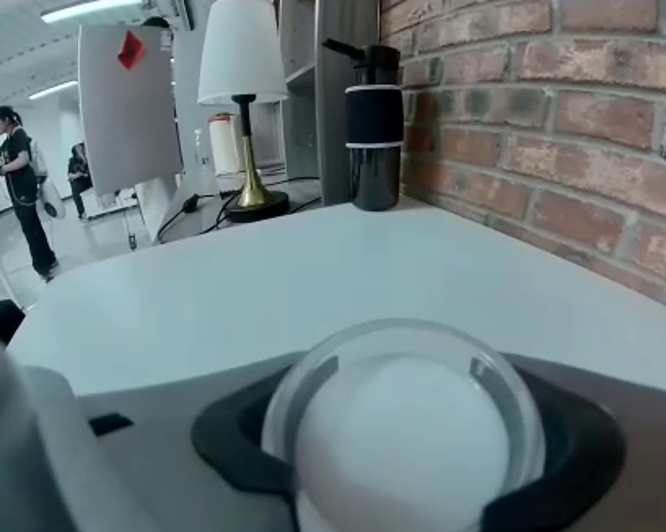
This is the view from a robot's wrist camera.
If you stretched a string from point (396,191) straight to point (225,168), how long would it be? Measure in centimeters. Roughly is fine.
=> 78 centimeters.
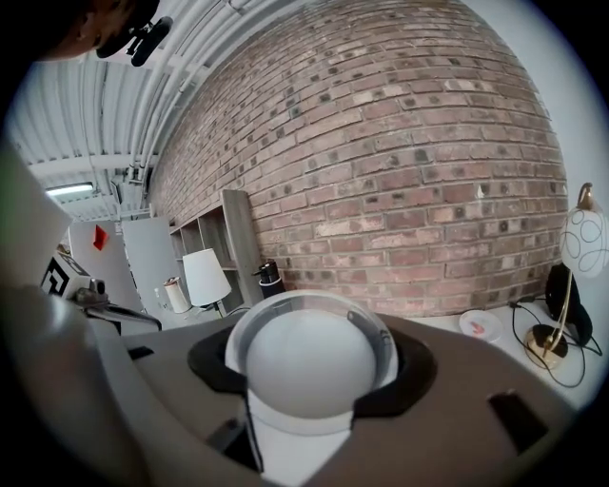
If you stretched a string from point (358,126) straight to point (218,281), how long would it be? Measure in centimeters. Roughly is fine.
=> 69 centimeters.
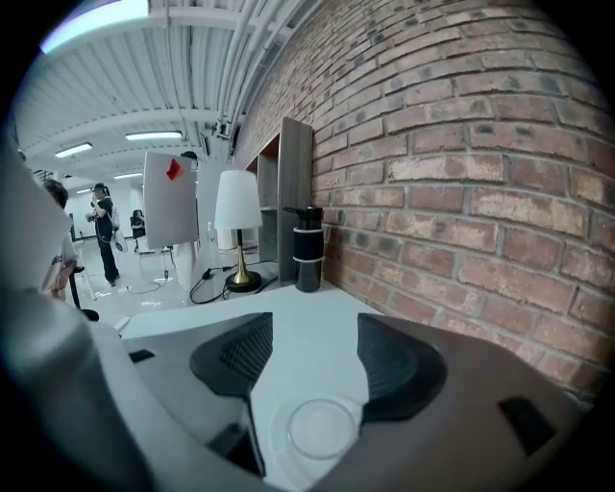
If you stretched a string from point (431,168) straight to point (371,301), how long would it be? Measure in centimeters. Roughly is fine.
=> 34 centimeters.
